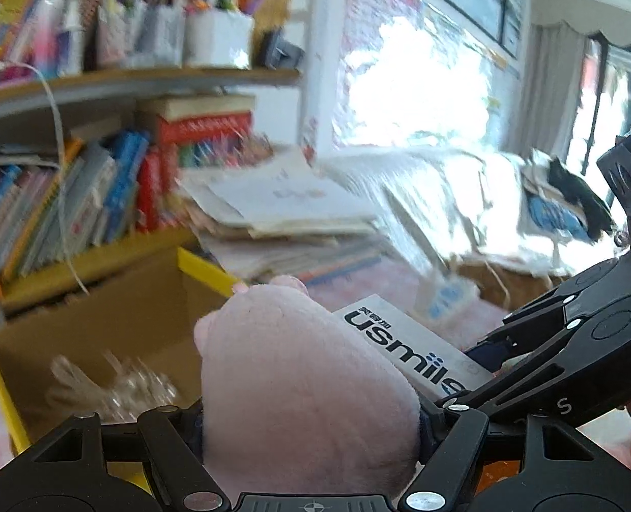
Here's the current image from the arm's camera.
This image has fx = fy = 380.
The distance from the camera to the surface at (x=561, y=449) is 2.7 in.
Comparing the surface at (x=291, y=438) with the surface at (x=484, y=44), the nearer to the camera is the surface at (x=291, y=438).
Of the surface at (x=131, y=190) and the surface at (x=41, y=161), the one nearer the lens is the surface at (x=41, y=161).
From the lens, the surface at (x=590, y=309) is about 5.3 in away.
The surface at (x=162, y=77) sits 19.5 in from the camera.
